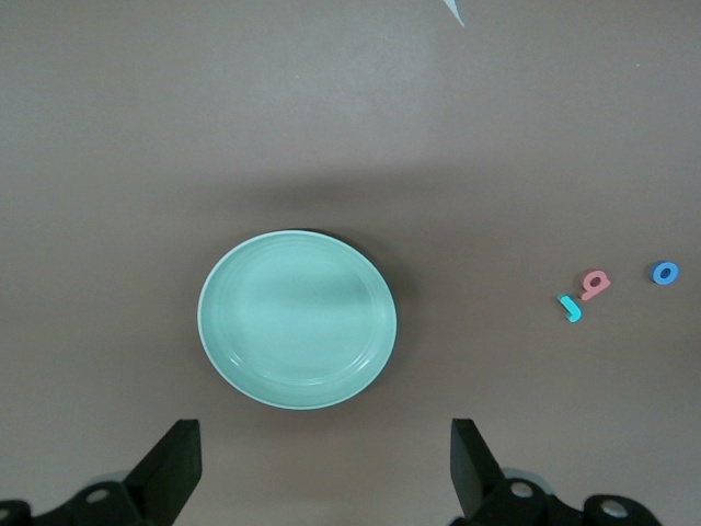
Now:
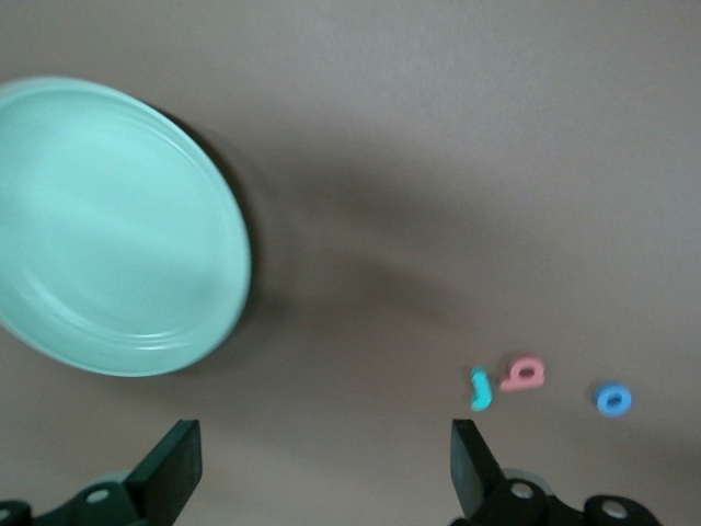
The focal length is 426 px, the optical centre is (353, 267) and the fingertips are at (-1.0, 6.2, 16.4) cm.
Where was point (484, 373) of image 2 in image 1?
[567, 296]
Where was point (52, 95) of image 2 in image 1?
[240, 250]
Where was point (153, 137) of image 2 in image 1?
[302, 246]
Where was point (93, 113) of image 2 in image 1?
[264, 249]
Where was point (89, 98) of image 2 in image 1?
[261, 241]
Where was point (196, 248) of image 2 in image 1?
[350, 302]
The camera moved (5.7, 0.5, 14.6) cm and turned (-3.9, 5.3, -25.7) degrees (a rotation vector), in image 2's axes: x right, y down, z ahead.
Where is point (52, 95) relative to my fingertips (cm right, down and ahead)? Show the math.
Same point in image 1: (240, 250)
Lens distortion: small
Without the rotation = (240, 250) rotated by (3.9, -5.3, 25.7) degrees = (223, 163)
Shift in x = 223 − 52 = 171 px
Pixels from centre = 223 − 353 = -130 px
Depth = (focal length × move right − pixels from centre × move ahead) ÷ shift = (426 × 5.7 − (-130) × 14.6) ÷ 171 = (2428.2 − (-1898)) ÷ 171 = 4326.2 ÷ 171 = 25.3 cm
Right of the camera ≈ -18.2 cm
Down from the camera ≈ -10.3 cm
Offset = (right, down, depth) − fingertips = (-18.2, -10.3, 25.3) − (-1.0, 6.2, 16.4) = (-17.2, -16.5, 8.9) cm
Would closing now pinch that exact spot? no
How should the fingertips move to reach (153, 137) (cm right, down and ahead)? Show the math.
Same point in image 1: (302, 246)
Lens distortion: small
Without the rotation = (302, 246) rotated by (3.9, -5.3, 25.7) degrees = (283, 188)
Shift in x = 283 − 153 = 130 px
Pixels from centre = 283 − 353 = -70 px
Depth = (focal length × move right − pixels from centre × move ahead) ÷ shift = (426 × 5.7 − (-70) × 14.6) ÷ 130 = (2428.2 − (-1022)) ÷ 130 = 3450.2 ÷ 130 = 26.5 cm
Right of the camera ≈ -12.6 cm
Down from the camera ≈ -8.2 cm
Offset = (right, down, depth) − fingertips = (-12.6, -8.2, 26.5) − (-1.0, 6.2, 16.4) = (-11.6, -14.4, 10.1) cm
Would closing now pinch that exact spot? no
